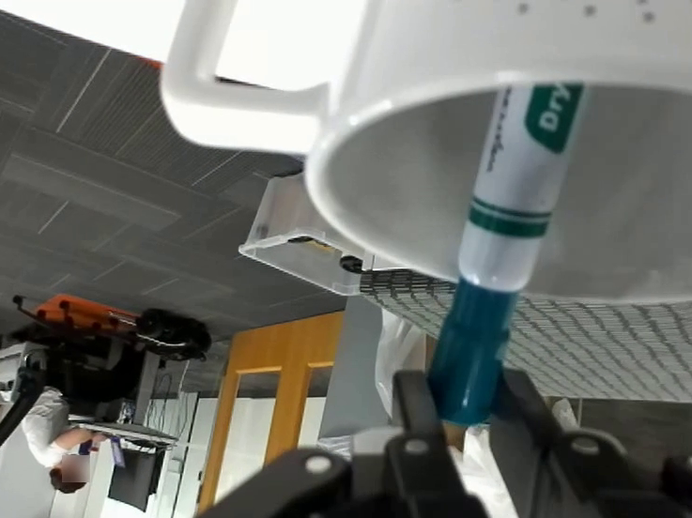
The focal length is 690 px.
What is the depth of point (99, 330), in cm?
520.2
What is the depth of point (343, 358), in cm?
291.3
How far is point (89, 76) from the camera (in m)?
1.75
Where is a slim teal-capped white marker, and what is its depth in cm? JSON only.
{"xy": [534, 120], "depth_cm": 13.0}
